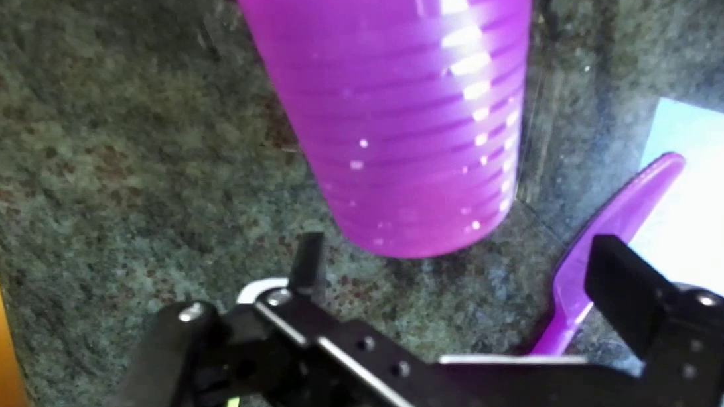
Checking the spot at pixel (x=531, y=198) against the spot at pixel (x=101, y=120), the farther from the camera turns out to be the spot at pixel (x=531, y=198).
The spot at pixel (x=612, y=24) appears at a camera distance of 17.2 centimeters.
The estimated depth of the spot at pixel (x=605, y=40) from the camera is 17.4 centimeters.
The spot at pixel (x=56, y=77) sits 16.3 centimeters from the camera.
Along the camera's viewing axis, the spot at pixel (x=152, y=37) is 16.1 centimeters out.
The distance between the lens and the spot at pixel (x=218, y=169) is 18.0 centimeters.
Going straight from the spot at pixel (x=605, y=40) to the spot at pixel (x=101, y=120) covers 18.0 centimeters.
